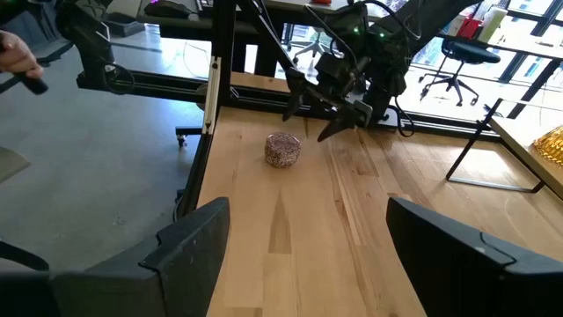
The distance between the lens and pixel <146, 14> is 80.1 cm.
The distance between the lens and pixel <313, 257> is 37.5 cm.
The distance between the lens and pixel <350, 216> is 44.5 cm.
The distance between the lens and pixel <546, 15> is 362.0 cm.
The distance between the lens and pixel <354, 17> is 49.0 cm.
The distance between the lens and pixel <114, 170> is 150.0 cm.
